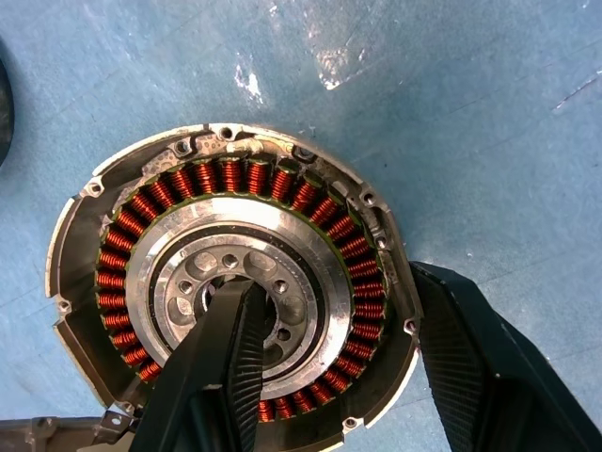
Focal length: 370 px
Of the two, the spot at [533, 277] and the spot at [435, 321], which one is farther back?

The spot at [533, 277]

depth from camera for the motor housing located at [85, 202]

9.6 cm

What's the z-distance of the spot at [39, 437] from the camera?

9.1 cm

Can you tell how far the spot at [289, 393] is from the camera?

10.6 cm

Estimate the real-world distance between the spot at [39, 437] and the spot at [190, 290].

5.1 cm

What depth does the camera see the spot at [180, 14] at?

10.4 cm

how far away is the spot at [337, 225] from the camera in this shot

9.2 cm

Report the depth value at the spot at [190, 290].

9.9 cm

